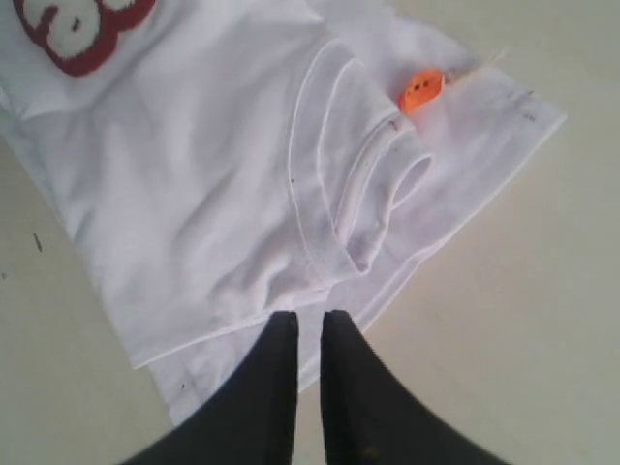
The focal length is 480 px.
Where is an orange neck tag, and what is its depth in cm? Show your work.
Pixel: (427, 82)
Edge pixels: (413, 78), (428, 100)
Span in the image = √((428 − 413)² + (100 − 78)²) = 27 px
Physical span ≈ 1.4 cm
Distance = focal length × physical span / span in the image = 480 × 1.4 / 27 = 24.9 cm
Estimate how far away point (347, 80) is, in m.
0.235
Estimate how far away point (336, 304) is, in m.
0.246
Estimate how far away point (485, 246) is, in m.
0.235
